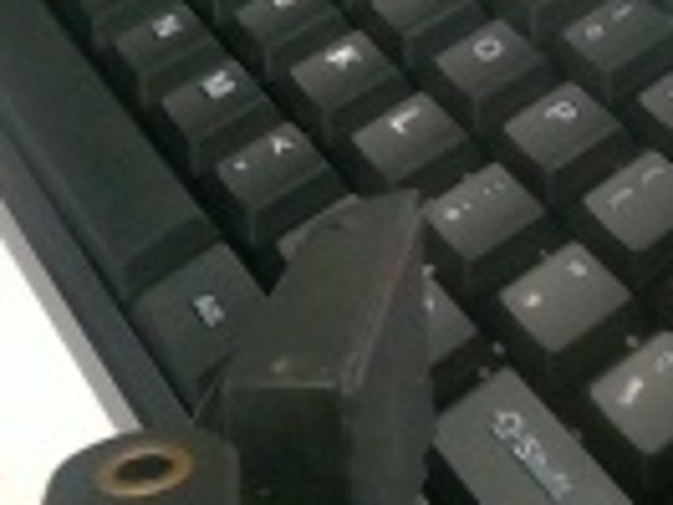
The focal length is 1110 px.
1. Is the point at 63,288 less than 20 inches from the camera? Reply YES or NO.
YES.
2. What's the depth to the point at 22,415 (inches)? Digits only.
7.1
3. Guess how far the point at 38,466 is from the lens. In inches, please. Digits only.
6.9
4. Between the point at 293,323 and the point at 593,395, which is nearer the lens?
point at 293,323
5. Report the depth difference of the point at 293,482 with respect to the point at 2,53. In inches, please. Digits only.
-5.1
